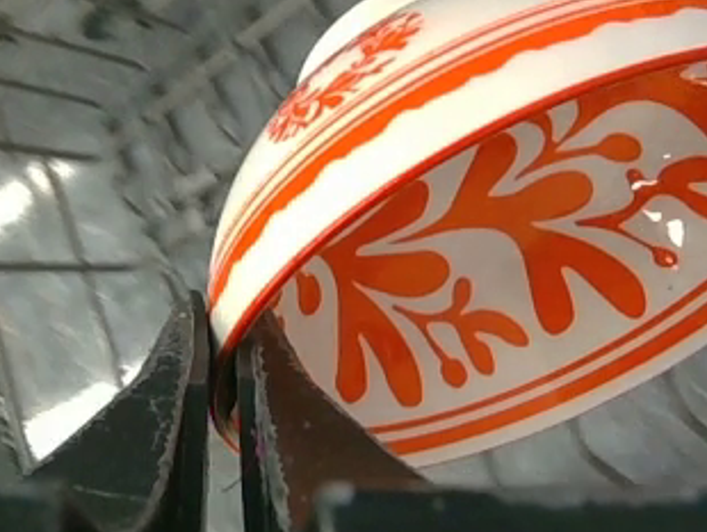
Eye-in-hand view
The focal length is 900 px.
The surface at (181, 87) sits 384 millimetres from the camera.
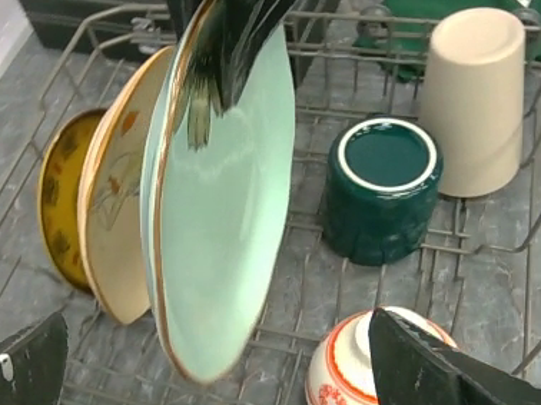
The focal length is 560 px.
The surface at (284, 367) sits 430 millimetres from the camera.
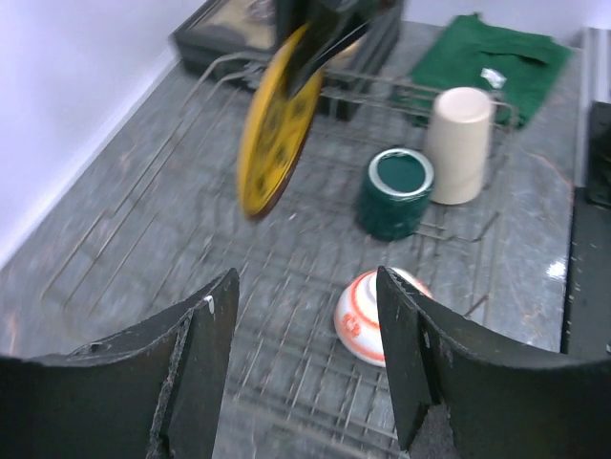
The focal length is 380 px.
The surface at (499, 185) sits 528 millimetres from the camera.
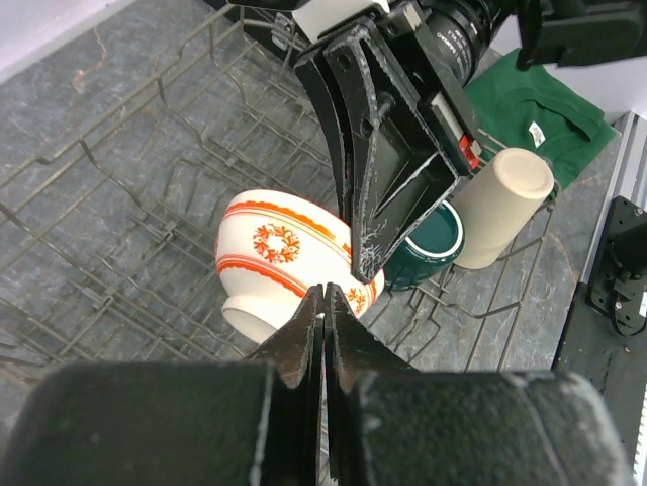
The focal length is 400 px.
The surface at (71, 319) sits 365 millimetres from the camera.
